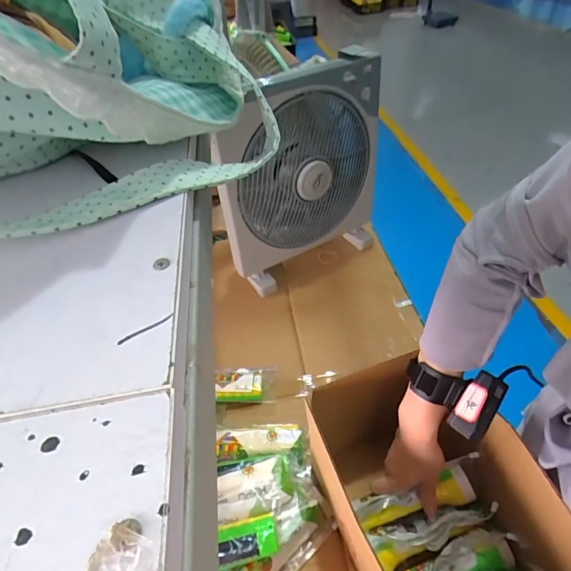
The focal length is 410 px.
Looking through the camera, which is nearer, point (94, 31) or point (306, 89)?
point (94, 31)

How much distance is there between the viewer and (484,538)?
19.08 inches

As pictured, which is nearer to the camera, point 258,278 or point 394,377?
point 394,377

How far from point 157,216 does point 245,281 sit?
71.0cm

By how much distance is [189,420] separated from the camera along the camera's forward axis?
14.4cm

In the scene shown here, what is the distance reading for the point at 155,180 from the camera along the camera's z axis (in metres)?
0.230

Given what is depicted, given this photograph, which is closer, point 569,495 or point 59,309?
point 59,309

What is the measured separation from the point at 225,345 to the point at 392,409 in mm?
369

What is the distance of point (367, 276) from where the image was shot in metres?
0.909

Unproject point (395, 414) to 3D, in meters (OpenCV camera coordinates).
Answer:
(0.159, 0.187, 0.586)

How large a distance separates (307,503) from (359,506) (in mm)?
72

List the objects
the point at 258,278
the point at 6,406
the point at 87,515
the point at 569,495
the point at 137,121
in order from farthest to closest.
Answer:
the point at 258,278 > the point at 569,495 > the point at 137,121 > the point at 6,406 > the point at 87,515

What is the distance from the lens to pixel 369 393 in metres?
0.542

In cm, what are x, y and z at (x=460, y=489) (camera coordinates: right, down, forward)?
(22.4, 26.0, 51.7)

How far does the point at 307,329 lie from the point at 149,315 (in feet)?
2.190

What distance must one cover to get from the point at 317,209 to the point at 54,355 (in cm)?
78.0

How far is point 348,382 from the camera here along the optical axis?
0.518 m

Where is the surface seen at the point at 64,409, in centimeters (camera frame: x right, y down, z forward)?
(-7.3, 4.1, 13.3)

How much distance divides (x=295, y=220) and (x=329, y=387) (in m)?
0.457

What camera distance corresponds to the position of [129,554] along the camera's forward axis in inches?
3.92

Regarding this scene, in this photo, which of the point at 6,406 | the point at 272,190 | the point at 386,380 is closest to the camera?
the point at 6,406

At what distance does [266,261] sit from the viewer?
2.941ft

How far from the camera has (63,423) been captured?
0.130 m
